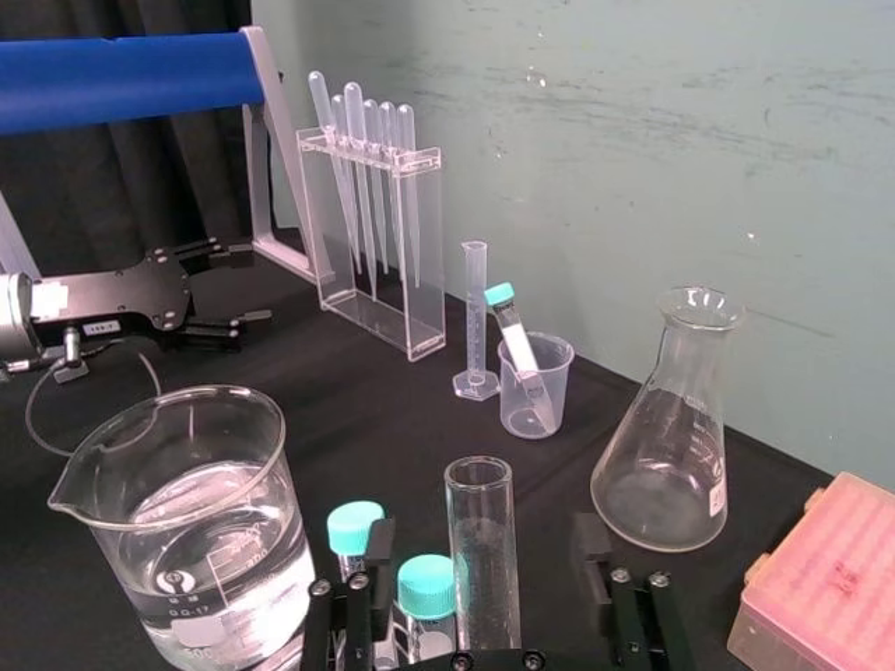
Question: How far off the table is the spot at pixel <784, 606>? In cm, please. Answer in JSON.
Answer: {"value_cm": 6}

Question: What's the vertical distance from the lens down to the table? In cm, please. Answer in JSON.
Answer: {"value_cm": 30}

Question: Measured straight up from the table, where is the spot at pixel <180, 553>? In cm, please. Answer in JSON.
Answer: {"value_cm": 10}

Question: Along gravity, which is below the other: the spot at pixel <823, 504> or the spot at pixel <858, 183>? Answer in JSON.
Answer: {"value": "spot at pixel <823, 504>"}

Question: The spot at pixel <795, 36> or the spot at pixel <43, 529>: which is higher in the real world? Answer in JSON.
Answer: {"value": "spot at pixel <795, 36>"}

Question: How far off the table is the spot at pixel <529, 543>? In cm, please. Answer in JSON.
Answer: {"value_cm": 0}

